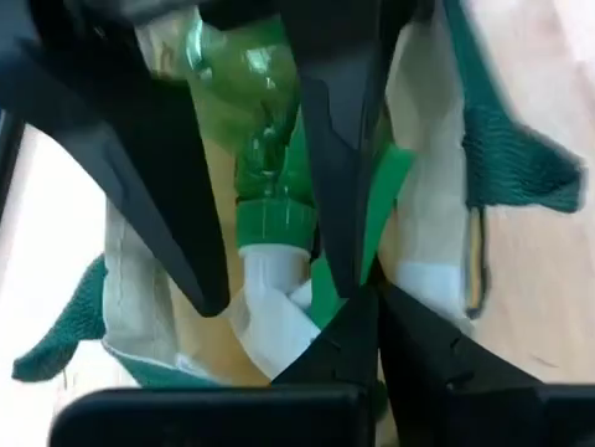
### What is the Euclidean distance between the spray bottle at pixel (x=259, y=186) and pixel (x=438, y=248)? Use meters. Answer in a sentence.
They're about 0.070 m apart.

### How far from the camera would you say the spray bottle at pixel (x=259, y=186) is? Use meters. Tell me briefly.
Roughly 0.149 m.

### I want to know how far pixel (x=89, y=410) is from the camera. Use meters. Tell me briefly.
0.038 m from the camera.

